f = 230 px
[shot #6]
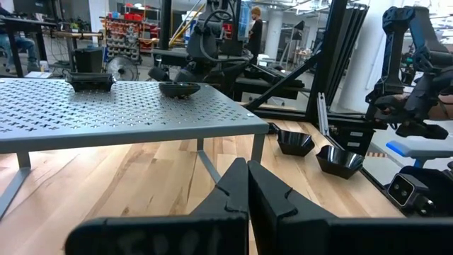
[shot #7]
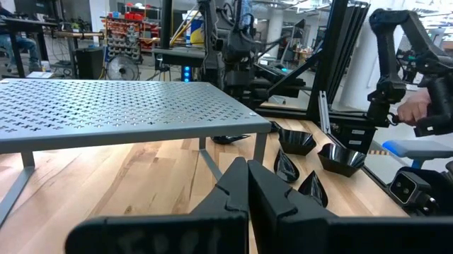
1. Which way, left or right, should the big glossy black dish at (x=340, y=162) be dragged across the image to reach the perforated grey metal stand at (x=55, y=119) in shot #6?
left
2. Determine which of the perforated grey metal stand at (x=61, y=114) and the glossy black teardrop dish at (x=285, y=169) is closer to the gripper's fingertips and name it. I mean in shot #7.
perforated grey metal stand
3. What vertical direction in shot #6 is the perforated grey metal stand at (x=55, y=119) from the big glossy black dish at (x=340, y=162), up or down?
up
